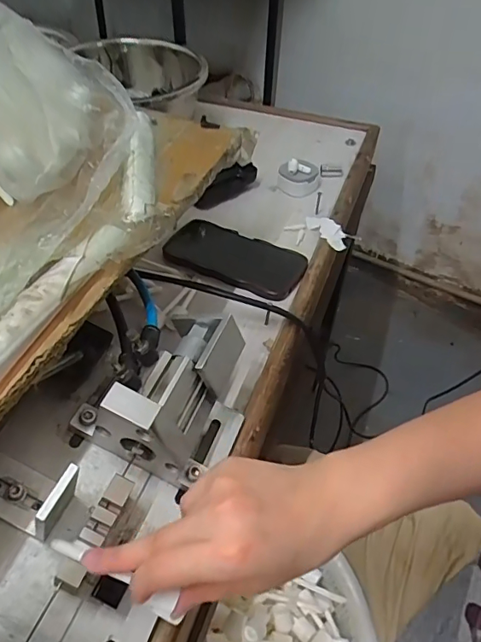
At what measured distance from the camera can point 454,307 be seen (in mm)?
1543

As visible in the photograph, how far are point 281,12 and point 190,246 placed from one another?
1.061 m

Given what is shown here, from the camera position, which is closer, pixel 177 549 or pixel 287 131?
pixel 177 549

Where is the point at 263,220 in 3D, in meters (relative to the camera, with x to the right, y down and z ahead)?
(0.030, -0.134, 0.642)

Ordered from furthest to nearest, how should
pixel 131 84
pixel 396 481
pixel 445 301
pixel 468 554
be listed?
pixel 445 301 → pixel 131 84 → pixel 468 554 → pixel 396 481

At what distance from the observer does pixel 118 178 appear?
16.66 inches

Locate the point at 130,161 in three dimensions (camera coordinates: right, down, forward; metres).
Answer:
(-0.097, -0.141, 0.426)

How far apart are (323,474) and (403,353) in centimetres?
130.4

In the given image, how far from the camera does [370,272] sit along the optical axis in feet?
5.559

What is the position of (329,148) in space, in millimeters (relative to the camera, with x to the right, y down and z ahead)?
(154, -298, 829)

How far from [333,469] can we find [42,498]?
19.8 cm

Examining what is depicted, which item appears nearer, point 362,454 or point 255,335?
point 362,454

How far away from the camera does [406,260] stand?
1637mm

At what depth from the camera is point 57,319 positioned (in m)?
0.315

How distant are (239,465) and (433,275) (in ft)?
4.799

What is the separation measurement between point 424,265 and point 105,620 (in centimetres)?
149.1

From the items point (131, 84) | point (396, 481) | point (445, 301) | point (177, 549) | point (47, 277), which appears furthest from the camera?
point (445, 301)

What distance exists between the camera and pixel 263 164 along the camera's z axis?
28.40 inches

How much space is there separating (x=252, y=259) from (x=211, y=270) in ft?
0.163

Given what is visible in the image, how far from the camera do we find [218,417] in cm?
41.7

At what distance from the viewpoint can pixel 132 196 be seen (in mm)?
392

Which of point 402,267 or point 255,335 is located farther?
point 402,267

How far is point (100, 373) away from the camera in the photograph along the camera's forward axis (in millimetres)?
400
